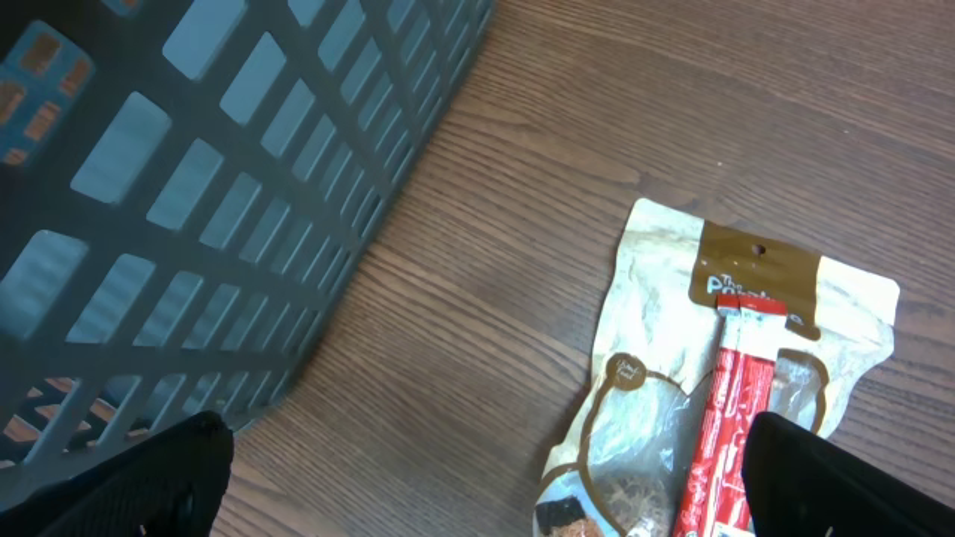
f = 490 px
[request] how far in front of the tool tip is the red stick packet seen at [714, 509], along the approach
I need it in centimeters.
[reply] About 8.8 centimeters
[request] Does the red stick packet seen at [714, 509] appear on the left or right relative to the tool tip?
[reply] Right
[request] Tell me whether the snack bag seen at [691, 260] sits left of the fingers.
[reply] No
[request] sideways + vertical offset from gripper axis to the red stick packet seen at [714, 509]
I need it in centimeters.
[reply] Right by 11.4 centimeters / down by 13.4 centimeters
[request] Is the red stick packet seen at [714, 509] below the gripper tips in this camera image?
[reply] Yes
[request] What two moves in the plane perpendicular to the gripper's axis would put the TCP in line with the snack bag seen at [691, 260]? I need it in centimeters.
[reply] Right by 12.8 centimeters / down by 5.0 centimeters
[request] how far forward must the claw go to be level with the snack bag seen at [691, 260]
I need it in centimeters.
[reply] About 19.4 centimeters
